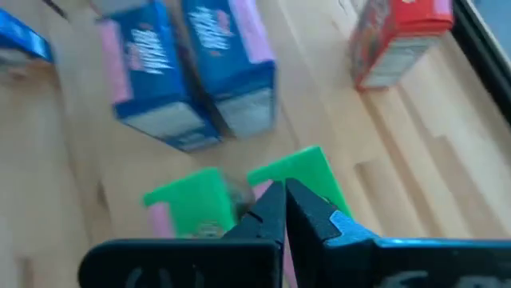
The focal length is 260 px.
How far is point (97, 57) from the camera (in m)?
0.295
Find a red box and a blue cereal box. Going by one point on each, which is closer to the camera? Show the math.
Red box: pixel (402, 25), depth ≈ 20.1 cm
Blue cereal box: pixel (156, 107), depth ≈ 15.0 cm
Compare the depths: 15.0 < 20.1
Closer to the camera: blue cereal box
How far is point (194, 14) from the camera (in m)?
0.157
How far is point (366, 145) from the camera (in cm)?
30.3
